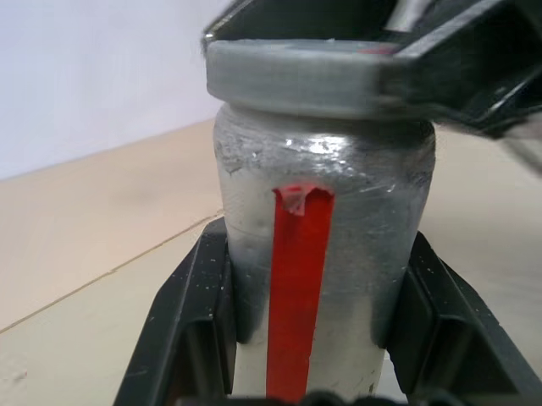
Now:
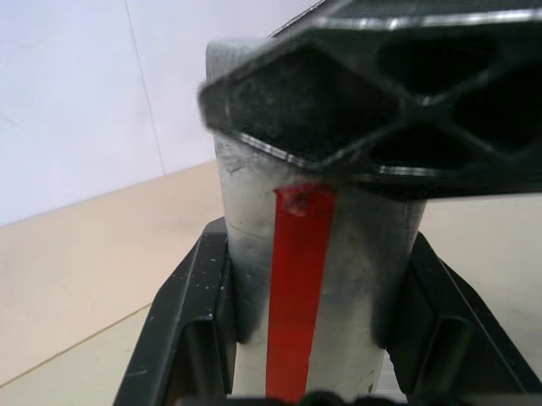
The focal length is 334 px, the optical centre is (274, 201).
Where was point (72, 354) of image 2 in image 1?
[9, 335]
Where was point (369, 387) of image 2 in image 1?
on the gripper
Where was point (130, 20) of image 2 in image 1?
out of view
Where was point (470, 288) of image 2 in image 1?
on the gripper
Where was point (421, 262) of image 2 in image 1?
on the gripper
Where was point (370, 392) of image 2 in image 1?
on the gripper
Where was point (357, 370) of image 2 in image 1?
on the gripper
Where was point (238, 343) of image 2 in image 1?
on the gripper
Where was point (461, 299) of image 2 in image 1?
on the gripper
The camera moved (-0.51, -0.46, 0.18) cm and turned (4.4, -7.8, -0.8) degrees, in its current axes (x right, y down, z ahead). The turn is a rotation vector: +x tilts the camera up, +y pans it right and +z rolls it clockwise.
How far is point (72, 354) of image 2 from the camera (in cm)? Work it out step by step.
Match in image 1: (9, 335)
Lens distortion: too large to triangulate
Estimated depth ≈ 26.4 cm
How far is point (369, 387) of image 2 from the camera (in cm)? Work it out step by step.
Match in image 1: it moves with the camera, so can't triangulate
Estimated depth ≈ 8.4 cm
